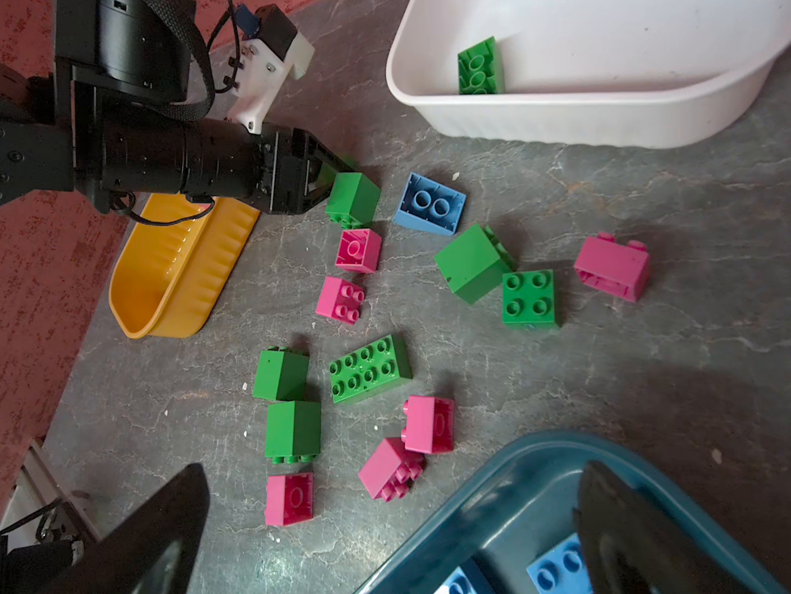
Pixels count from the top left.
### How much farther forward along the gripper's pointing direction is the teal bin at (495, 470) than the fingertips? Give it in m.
0.056

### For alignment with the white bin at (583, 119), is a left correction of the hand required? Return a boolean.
false

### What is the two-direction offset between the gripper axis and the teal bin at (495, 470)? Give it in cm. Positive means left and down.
-5.3, 6.9

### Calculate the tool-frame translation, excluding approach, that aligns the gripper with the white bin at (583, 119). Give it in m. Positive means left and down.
-0.119, -0.062

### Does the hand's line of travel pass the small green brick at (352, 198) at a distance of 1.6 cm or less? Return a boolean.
false

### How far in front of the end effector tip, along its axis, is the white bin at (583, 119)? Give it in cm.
17.5

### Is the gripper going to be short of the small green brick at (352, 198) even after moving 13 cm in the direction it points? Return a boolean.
true

